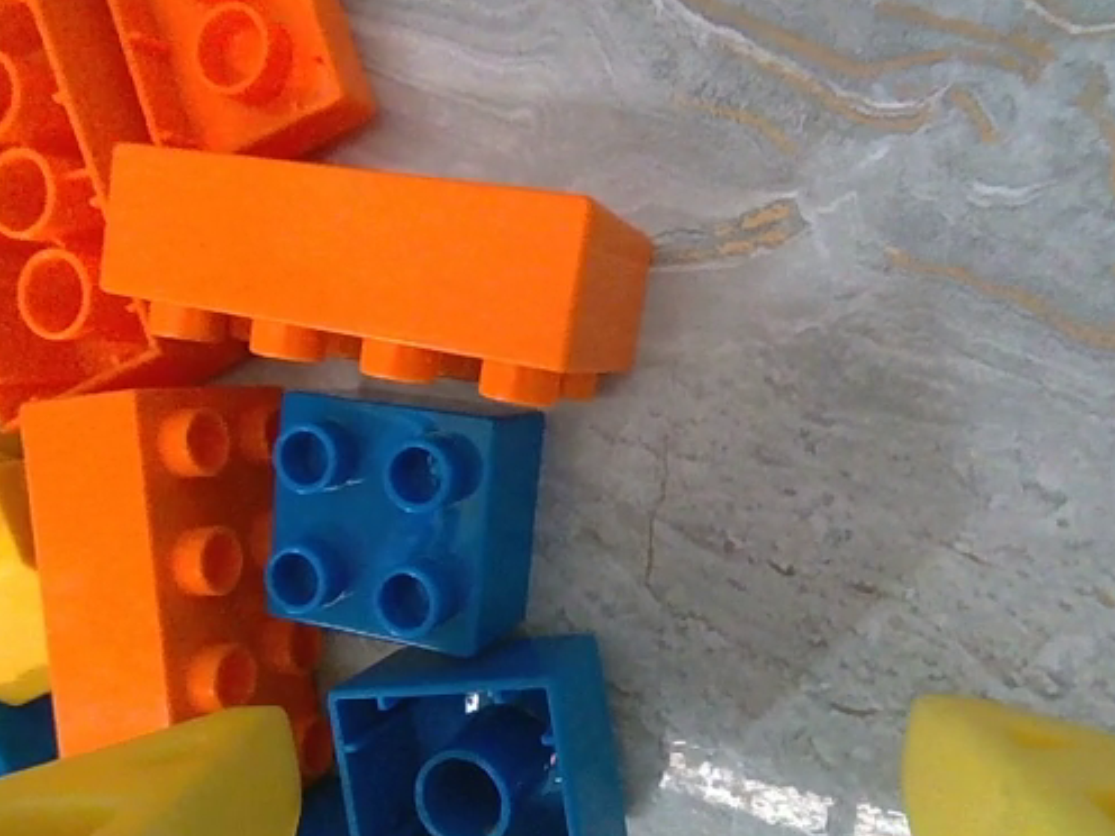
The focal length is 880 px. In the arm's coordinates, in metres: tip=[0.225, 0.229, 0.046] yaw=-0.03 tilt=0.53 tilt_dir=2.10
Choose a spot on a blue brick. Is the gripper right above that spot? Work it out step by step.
Blue brick: at (479, 765)
Going straight down, the gripper lands at: (666, 659)
Error right in the picture ≈ -0.024 m
Error up in the picture ≈ -0.013 m
Picture right, in the arm's axes = (cos(yaw), sin(yaw)) = (cos(-0.03), sin(-0.03)) = (1.000, -0.030)
Picture up, in the arm's axes = (-sin(yaw), cos(yaw)) = (0.030, 1.000)
Move = error right × picture right + error up × picture up = -0.024 × (1.000, -0.030) + (-0.013) × (0.030, 1.000) = (-0.024, -0.012) m
Goal = tip + move = (0.225, 0.229) + (-0.024, -0.012) = (0.201, 0.217) m
Length of the move = √((-0.024)² + (-0.012)²) = 0.027 m
Lined up (within 0.02 m)? 0.027 ≥ 0.02, so no
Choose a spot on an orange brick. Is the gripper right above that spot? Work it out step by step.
Orange brick: at (430, 277)
Going straight down, the gripper lands at: (666, 659)
Error right in the picture ≈ -0.020 m
Error up in the picture ≈ 0.051 m
Picture right, in the arm's axes = (cos(yaw), sin(yaw)) = (cos(-0.03), sin(-0.03)) = (1.000, -0.030)
Picture up, in the arm's axes = (-sin(yaw), cos(yaw)) = (0.030, 1.000)
Move = error right × picture right + error up × picture up = -0.020 × (1.000, -0.030) + 0.051 × (0.030, 1.000) = (-0.018, 0.052) m
Goal = tip + move = (0.225, 0.229) + (-0.018, 0.052) = (0.207, 0.281) m
Length of the move = √((-0.018)² + 0.052²) = 0.055 m
Lined up (within 0.02 m)? 0.055 ≥ 0.02, so no
